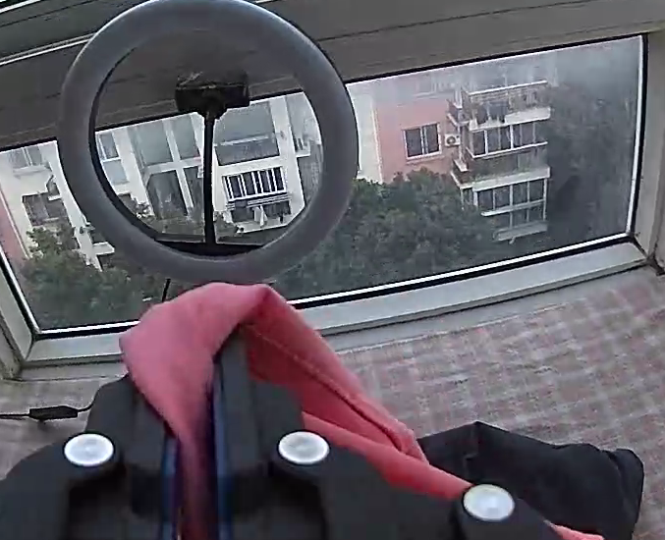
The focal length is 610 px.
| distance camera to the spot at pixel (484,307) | 76 centimeters |
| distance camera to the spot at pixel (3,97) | 51 centimeters |
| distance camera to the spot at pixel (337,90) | 44 centimeters |
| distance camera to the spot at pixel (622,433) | 56 centimeters |
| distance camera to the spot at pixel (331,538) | 7 centimeters |
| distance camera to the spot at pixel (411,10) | 52 centimeters |
